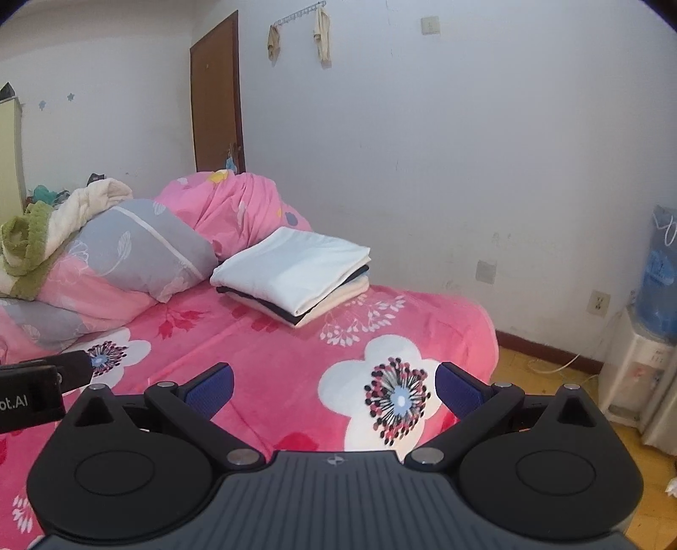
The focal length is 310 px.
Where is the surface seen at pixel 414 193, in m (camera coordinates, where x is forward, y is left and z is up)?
(1.342, -0.353, 0.431)

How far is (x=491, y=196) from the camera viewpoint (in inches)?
43.80

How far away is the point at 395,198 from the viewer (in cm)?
141.5

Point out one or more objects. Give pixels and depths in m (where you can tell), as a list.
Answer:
- water dispenser (648, 339)
- brown door (216, 102): 2.074 m
- white wall (466, 169): 1.141 m

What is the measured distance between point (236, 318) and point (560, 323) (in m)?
1.221

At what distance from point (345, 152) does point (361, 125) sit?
17.8cm

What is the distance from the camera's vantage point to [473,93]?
3.233 feet

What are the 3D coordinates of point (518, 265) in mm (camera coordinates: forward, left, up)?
(1132, -745, 95)

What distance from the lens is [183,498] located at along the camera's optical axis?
4.3 cm

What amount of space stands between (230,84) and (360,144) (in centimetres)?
129.9

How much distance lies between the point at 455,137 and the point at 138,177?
2.500 metres

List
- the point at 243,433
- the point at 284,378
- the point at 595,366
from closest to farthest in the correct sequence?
1. the point at 243,433
2. the point at 284,378
3. the point at 595,366

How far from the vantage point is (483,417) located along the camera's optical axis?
7.1cm

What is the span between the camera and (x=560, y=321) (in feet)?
3.484

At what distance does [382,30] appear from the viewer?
108.5cm

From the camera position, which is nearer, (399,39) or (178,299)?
(178,299)

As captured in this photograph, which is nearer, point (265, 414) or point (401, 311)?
point (265, 414)

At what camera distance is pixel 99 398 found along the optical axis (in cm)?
6.8
